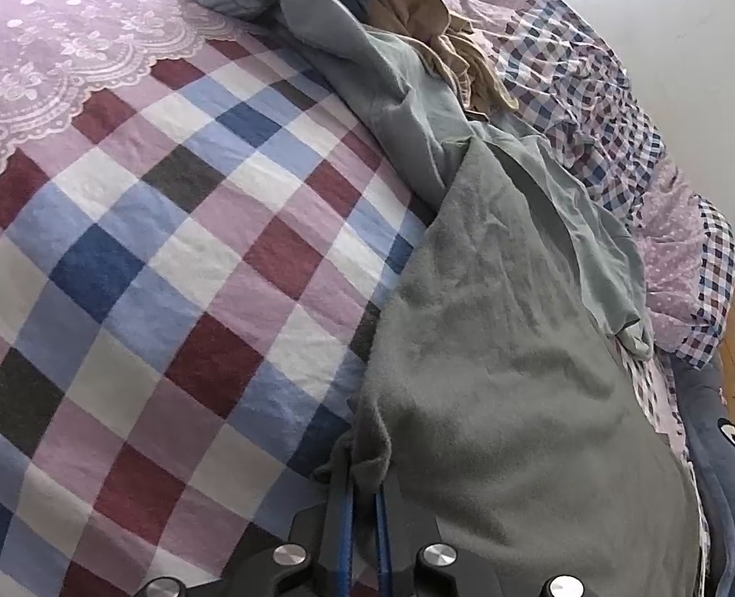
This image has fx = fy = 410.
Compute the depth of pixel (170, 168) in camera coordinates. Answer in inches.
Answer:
5.5
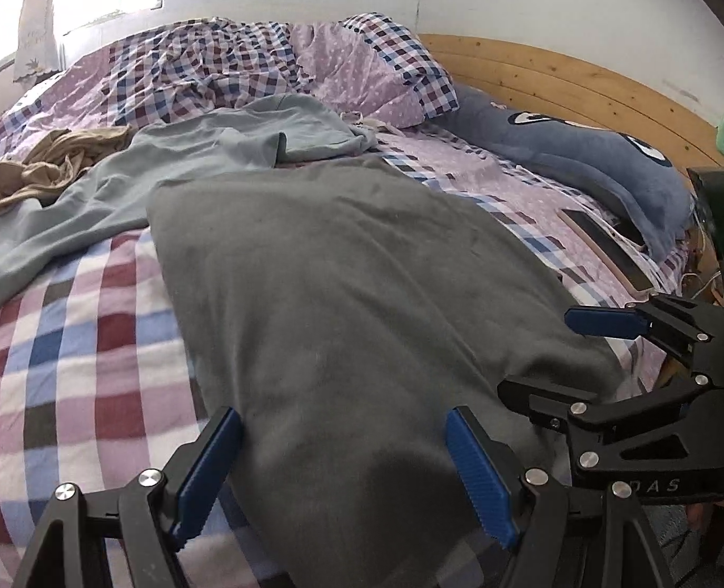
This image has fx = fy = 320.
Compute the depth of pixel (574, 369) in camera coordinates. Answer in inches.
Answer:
6.3
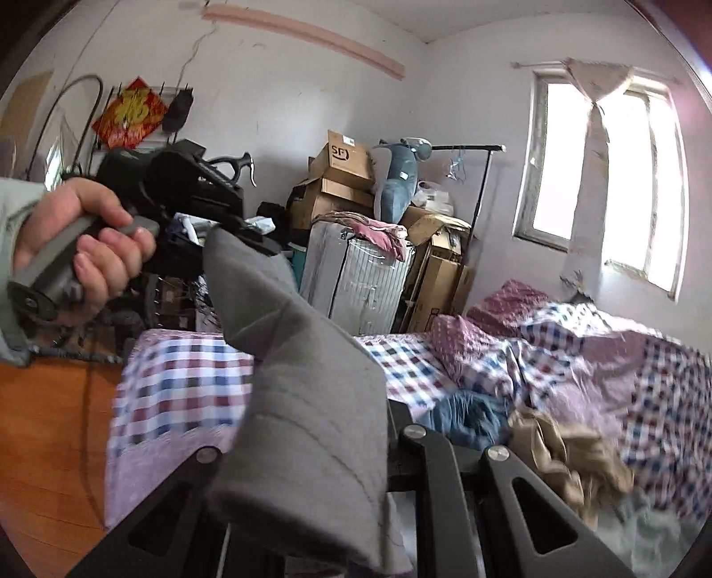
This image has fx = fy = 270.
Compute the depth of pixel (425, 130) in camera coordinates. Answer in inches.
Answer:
64.3
